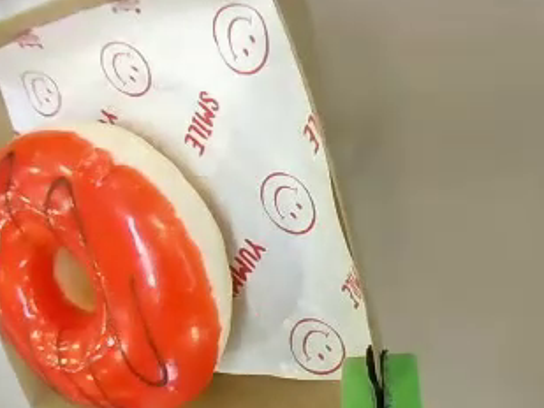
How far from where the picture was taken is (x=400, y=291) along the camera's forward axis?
16.22 inches

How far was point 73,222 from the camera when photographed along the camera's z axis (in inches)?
6.22

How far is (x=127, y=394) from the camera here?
0.562ft

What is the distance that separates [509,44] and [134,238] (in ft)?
0.88

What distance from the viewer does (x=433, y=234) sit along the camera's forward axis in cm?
39.2

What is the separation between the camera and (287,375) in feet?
0.61

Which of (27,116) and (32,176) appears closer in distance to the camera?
(32,176)

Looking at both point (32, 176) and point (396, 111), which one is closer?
point (32, 176)

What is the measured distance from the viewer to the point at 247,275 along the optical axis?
174 millimetres

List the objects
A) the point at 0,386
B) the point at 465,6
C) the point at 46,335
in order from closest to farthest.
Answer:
the point at 46,335, the point at 465,6, the point at 0,386

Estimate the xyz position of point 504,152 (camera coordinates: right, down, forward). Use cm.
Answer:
(13.8, -3.1, 36.2)

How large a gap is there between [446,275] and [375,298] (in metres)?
0.05

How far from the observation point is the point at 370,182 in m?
0.39

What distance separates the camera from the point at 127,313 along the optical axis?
0.16 metres

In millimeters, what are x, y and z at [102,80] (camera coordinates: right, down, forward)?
(-47, -34, 169)

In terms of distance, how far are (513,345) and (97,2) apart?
366 mm

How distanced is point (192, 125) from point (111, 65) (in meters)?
0.03
